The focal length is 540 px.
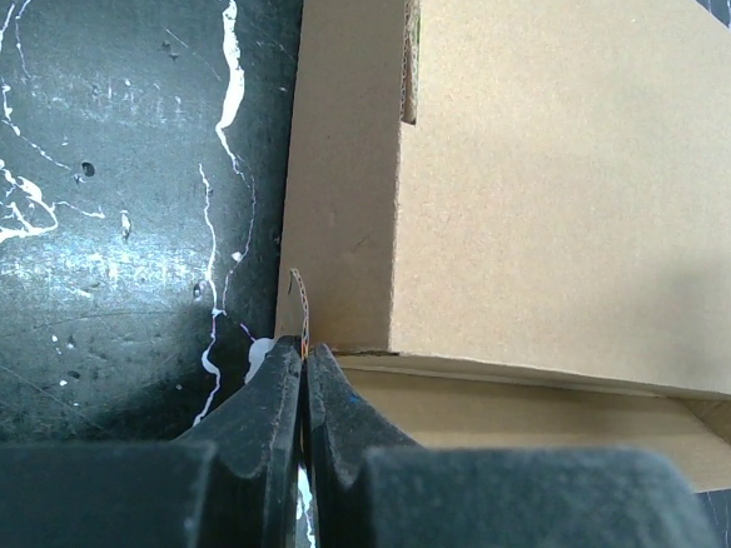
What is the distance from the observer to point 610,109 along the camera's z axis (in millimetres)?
202

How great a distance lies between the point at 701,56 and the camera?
9.90 inches

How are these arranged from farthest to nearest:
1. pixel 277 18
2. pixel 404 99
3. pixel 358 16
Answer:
pixel 277 18 → pixel 358 16 → pixel 404 99

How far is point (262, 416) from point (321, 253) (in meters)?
0.076

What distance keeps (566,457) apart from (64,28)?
17.8 centimetres

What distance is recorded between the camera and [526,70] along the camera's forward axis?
17.7cm

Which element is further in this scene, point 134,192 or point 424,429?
point 424,429

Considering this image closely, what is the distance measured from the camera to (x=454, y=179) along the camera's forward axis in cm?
15.2

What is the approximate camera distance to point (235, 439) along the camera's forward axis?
77 millimetres

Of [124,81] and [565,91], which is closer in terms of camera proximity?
[124,81]

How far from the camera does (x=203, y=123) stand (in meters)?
0.176

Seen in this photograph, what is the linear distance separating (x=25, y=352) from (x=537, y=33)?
0.601 feet

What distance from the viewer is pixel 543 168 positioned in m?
0.176

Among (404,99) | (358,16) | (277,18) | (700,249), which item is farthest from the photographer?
(700,249)

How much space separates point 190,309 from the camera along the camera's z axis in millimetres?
166

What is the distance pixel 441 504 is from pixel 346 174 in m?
0.133

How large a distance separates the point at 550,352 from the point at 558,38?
10.5 cm

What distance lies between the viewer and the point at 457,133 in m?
0.155

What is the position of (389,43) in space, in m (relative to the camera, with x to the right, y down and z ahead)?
(0.006, -0.064, 0.153)

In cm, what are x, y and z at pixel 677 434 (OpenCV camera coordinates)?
(16.3, 8.5, 29.6)

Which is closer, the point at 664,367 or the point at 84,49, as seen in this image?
the point at 84,49

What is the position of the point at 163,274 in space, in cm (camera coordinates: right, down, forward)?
(-6.2, 0.0, 16.2)
